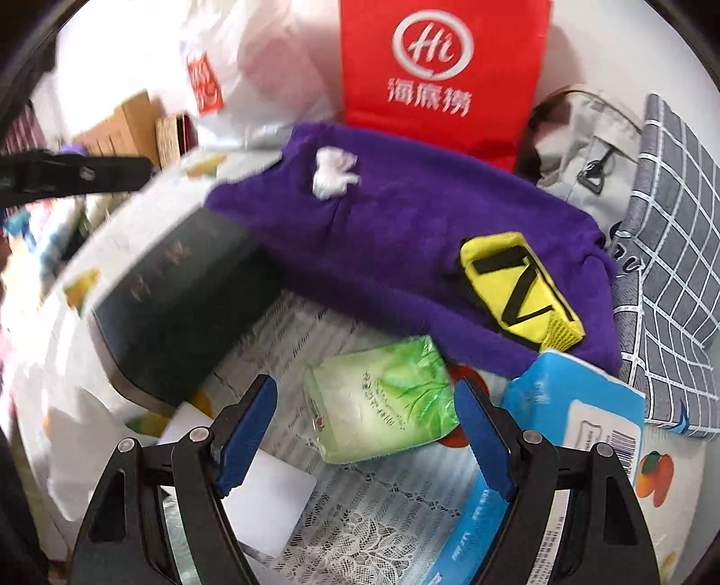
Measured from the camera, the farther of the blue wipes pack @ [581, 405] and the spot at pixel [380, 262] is the spot at pixel [380, 262].
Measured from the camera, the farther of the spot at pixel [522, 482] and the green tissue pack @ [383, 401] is the green tissue pack @ [383, 401].
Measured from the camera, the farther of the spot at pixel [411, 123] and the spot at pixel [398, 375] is the spot at pixel [411, 123].
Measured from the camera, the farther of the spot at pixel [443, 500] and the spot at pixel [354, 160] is the spot at pixel [354, 160].
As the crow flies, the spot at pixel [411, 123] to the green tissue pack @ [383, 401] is 30.1 cm.
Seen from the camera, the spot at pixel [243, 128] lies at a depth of 28.8 cm.
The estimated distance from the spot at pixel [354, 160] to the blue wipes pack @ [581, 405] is 30.6 cm.
